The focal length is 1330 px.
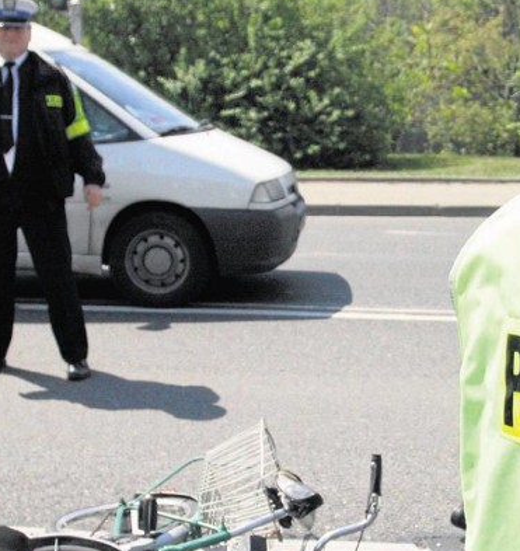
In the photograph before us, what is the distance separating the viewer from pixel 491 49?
27.7m

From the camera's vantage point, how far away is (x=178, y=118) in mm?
9685

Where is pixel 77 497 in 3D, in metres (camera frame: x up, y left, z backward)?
(-0.85, 0.70, -5.12)

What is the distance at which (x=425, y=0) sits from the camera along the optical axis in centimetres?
3678

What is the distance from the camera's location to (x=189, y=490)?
5073 mm

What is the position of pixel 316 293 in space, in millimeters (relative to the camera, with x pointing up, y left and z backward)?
(-129, -396, -9386)

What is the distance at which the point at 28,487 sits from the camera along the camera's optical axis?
523 cm

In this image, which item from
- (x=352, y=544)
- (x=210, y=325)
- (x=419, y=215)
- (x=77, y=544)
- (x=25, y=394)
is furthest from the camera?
(x=419, y=215)

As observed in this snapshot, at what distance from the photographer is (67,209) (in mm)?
8928

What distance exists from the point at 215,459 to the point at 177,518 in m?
0.28

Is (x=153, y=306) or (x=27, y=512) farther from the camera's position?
(x=153, y=306)

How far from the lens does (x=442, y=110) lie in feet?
89.1

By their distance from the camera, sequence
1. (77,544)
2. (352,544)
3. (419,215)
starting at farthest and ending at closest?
(419,215)
(352,544)
(77,544)

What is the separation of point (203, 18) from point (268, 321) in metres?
14.4

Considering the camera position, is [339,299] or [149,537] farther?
[339,299]

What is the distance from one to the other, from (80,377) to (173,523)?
9.77 feet

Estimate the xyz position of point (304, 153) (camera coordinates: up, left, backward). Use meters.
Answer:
(1.95, -0.72, -21.29)

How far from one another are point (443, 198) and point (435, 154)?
29.5ft

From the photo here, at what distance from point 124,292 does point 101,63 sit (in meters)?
1.81

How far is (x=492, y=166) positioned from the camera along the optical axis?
20.7 metres

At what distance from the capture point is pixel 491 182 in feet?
59.7

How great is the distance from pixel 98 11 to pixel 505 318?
71.0ft

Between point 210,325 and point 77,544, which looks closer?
point 77,544
